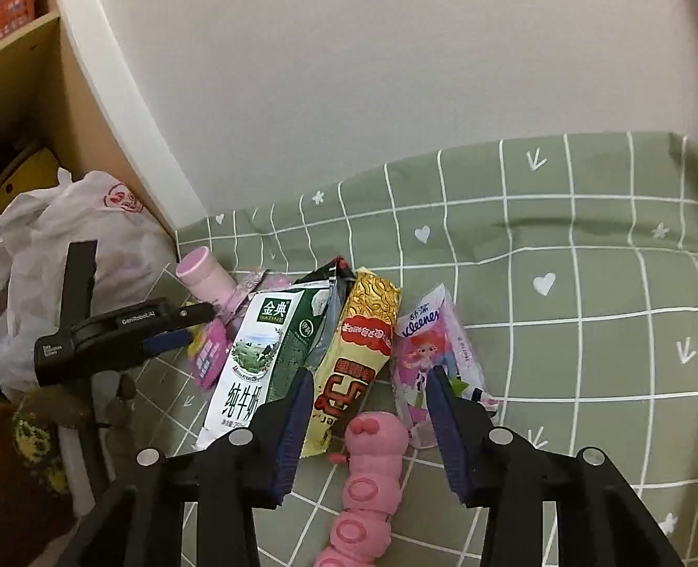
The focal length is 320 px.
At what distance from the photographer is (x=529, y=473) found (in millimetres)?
57

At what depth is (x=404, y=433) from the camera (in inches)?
6.82

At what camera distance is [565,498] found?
0.054 m

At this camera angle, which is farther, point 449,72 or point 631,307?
point 449,72

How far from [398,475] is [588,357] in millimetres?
132

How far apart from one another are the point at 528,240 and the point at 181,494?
233mm

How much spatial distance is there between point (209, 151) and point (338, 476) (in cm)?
36.5

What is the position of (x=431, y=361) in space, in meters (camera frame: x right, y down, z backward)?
(0.054, 0.051, -0.200)

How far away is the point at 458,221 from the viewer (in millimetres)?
229

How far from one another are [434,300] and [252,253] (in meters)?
0.247

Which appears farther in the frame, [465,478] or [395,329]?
[395,329]

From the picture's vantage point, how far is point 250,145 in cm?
31.6

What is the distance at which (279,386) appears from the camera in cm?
21.8

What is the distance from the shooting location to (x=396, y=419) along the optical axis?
0.177 meters

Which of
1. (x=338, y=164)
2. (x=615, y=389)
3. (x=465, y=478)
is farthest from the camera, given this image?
(x=338, y=164)

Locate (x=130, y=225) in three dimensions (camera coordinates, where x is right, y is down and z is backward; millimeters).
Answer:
(-261, -70, -314)

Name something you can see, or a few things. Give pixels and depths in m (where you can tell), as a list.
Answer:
- plastic bag [19, 279]
- pink caterpillar toy [353, 513]: 0.142 m

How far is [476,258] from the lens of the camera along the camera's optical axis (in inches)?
8.98
